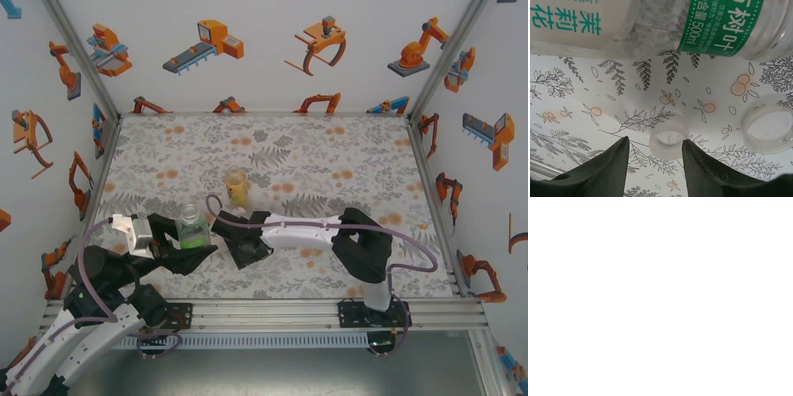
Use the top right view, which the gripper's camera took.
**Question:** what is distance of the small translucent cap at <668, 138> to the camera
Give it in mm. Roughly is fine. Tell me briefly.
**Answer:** Approximately 165 millimetres.

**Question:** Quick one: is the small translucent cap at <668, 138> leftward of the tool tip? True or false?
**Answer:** false

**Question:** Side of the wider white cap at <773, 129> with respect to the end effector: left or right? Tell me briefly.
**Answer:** Right for the wider white cap at <773, 129>.

